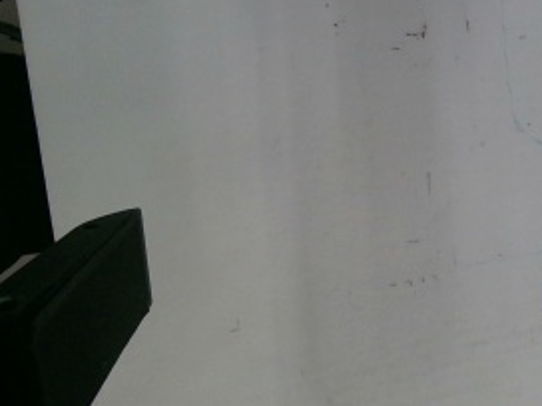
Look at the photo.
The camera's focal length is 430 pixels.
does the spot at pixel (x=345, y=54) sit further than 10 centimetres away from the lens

yes

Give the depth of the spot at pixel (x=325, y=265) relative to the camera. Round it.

28 centimetres

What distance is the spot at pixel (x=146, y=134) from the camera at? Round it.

27 centimetres

